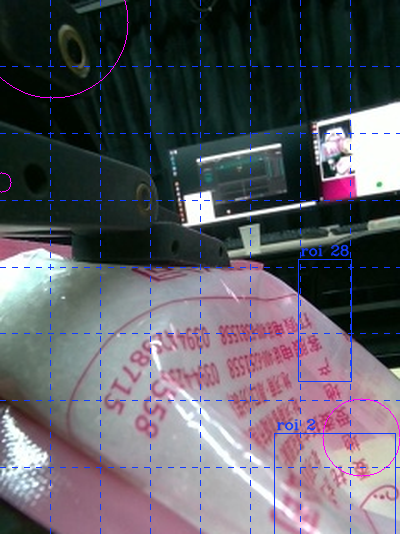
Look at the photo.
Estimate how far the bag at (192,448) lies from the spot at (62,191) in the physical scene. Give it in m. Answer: My estimate is 0.05 metres.
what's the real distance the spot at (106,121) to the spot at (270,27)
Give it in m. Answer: Estimated: 1.17 metres.
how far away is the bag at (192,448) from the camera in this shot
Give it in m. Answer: About 0.06 metres.
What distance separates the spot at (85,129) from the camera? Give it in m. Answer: It's roughly 0.07 metres from the lens.
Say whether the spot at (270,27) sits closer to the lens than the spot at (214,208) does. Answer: No.
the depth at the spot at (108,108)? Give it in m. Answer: The camera is 2.47 metres from the spot at (108,108).
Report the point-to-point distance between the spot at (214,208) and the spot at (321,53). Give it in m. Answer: Approximately 1.20 metres.
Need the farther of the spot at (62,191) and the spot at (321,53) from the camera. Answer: The more distant is the spot at (321,53).
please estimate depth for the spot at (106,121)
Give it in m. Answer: The camera is 2.47 metres from the spot at (106,121).
